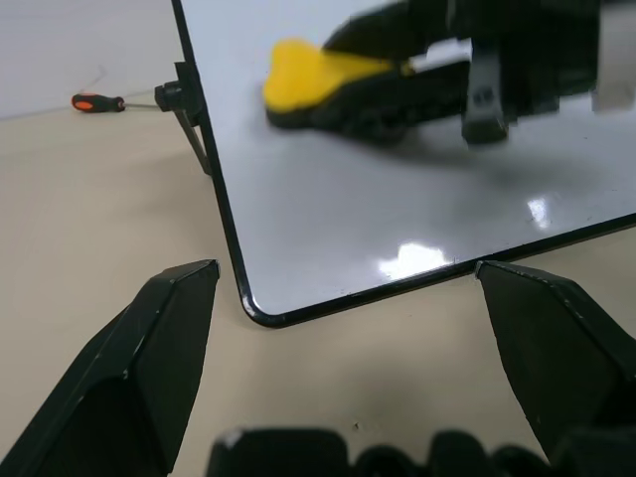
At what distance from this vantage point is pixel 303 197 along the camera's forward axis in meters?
0.179

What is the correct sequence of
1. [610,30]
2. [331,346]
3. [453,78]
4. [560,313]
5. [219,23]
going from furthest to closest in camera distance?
1. [219,23]
2. [331,346]
3. [453,78]
4. [610,30]
5. [560,313]

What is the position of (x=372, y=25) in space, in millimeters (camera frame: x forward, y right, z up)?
(164, 24, 91)

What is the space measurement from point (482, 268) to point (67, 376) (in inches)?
3.80

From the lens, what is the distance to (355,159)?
0.187 metres

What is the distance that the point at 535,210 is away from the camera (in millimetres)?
182

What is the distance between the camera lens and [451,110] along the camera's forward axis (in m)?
0.146

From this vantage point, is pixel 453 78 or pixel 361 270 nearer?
pixel 453 78

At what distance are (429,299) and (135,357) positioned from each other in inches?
5.49

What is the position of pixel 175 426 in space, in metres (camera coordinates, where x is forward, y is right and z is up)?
(0.073, -0.026, -0.035)

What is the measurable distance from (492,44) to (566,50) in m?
0.022

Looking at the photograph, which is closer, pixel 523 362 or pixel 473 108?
pixel 523 362

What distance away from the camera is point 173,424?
7.2 cm

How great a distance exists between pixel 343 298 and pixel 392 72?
93mm

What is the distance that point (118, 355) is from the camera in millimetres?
61

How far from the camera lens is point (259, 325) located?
17.3 centimetres

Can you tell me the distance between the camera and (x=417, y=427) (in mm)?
133

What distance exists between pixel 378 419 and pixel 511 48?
135 mm

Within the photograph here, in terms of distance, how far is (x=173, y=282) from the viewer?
0.076 meters

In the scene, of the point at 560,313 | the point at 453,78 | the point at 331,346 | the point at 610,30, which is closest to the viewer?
the point at 560,313

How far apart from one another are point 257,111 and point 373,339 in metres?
0.121

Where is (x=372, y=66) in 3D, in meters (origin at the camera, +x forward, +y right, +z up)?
(0.178, 0.026, 0.080)

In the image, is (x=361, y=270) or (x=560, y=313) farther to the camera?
(x=361, y=270)
